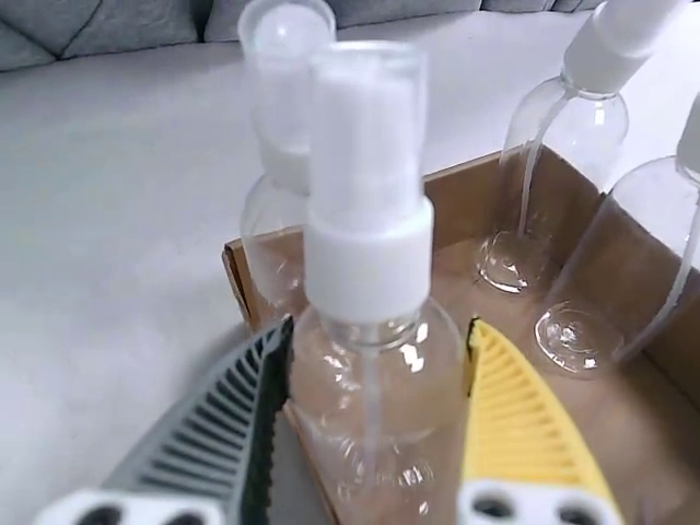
Q: Do you think the point at (491, 143) or the point at (500, 311) is closer to the camera?
A: the point at (500, 311)
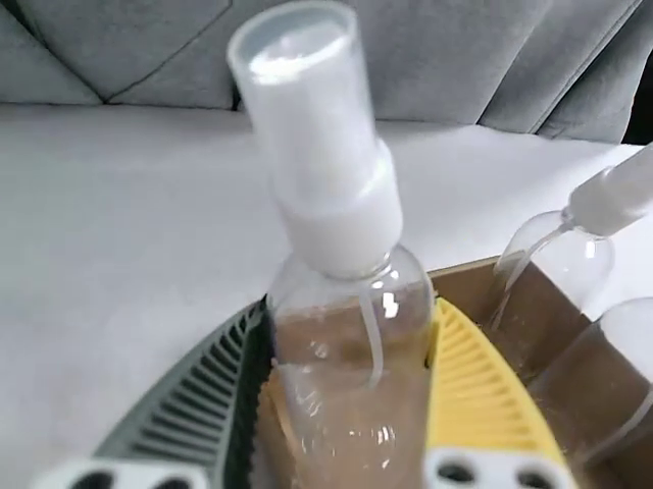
Q: Do you think the point at (185, 160) or the bottle at (347, 337) is closer to the camera?
A: the bottle at (347, 337)
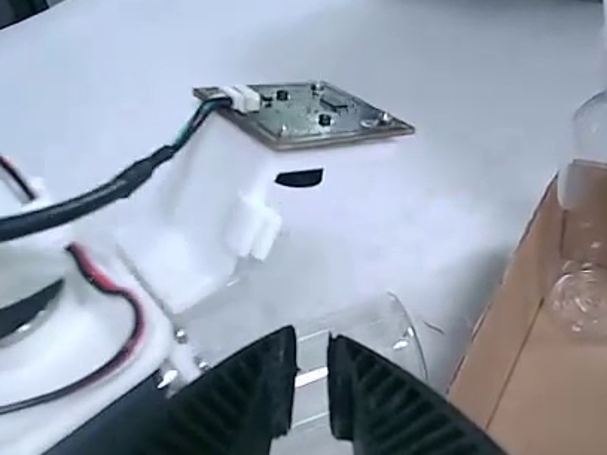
Q: Do you think the point at (180, 8) or the box wall at (509, 329) is closer to the camera?
A: the box wall at (509, 329)
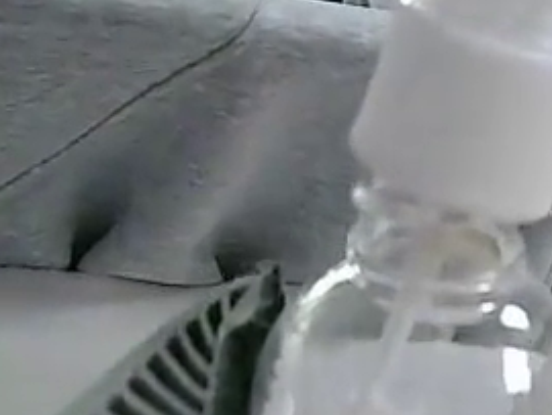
Q: Do you think the point at (176, 362) or the point at (223, 238) is closer to the camera?
A: the point at (176, 362)
